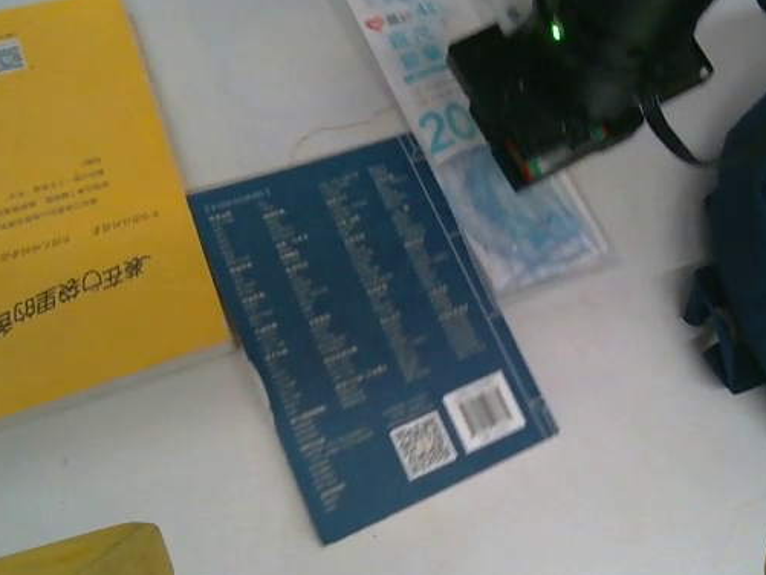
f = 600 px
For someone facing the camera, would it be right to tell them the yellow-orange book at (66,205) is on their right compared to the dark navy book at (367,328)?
yes

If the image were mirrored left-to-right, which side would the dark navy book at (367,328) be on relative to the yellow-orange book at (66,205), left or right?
left

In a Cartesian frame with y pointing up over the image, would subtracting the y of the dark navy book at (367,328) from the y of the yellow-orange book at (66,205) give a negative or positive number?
positive

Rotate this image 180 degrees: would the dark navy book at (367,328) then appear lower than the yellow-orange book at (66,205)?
no

